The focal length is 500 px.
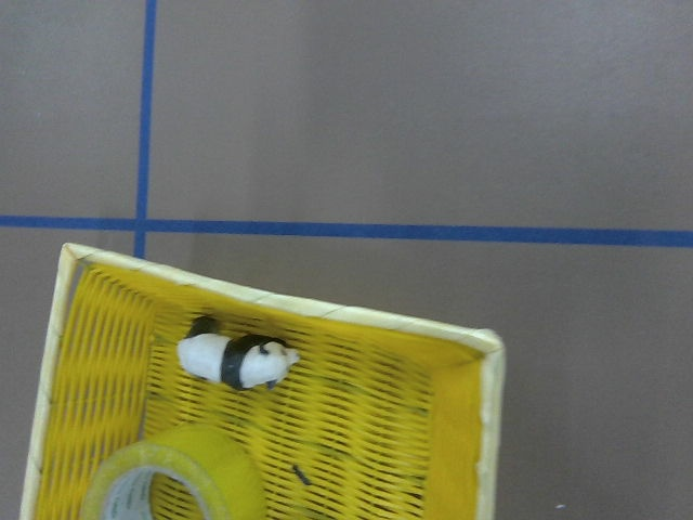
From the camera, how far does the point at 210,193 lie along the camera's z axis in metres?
0.394

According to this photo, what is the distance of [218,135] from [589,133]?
0.269 m

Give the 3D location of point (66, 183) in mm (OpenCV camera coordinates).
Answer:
(-243, -65, 432)

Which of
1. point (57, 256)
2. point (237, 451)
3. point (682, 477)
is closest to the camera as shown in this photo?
point (682, 477)

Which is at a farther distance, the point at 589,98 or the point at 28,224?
the point at 28,224

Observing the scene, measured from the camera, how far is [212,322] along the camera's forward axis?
1.206 feet

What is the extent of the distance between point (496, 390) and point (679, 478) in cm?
14.0

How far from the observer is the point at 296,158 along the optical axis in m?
0.376

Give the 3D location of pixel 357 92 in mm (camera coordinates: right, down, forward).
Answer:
(8, -121, 366)

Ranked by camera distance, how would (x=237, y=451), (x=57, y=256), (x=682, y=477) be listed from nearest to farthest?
(x=682, y=477) < (x=237, y=451) < (x=57, y=256)

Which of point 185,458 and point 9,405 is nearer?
point 185,458

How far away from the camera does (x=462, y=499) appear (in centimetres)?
26.9

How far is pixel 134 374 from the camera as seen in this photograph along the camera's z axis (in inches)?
15.31

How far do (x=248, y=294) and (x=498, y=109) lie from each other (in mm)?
205

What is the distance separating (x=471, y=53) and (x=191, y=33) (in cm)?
22.7

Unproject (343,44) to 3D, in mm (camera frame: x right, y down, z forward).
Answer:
(-2, -159, 371)

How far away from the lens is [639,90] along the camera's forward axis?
313 mm

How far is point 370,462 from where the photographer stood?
336mm

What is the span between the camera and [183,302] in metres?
0.372

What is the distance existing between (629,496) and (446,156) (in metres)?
0.241

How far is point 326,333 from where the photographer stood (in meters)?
0.343

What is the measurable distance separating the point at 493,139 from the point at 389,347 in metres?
0.155

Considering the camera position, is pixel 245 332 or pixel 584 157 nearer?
pixel 584 157
